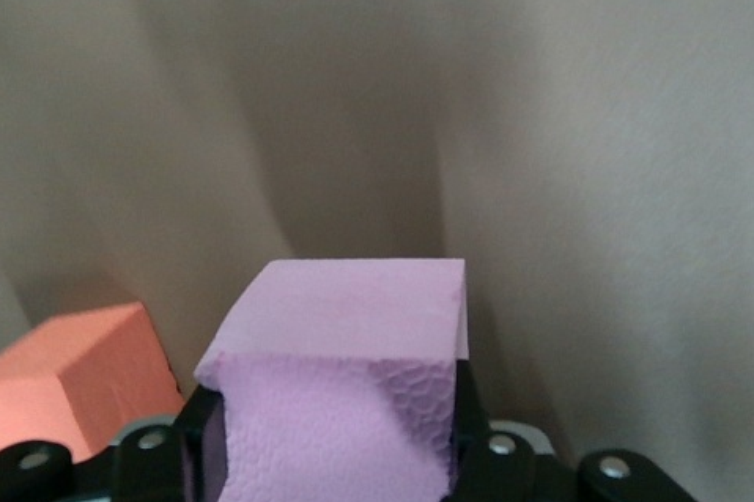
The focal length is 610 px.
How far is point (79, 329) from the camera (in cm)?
28.0
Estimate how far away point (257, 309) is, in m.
0.154
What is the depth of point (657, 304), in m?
0.231
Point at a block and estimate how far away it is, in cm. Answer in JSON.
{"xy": [329, 361], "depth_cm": 13.1}
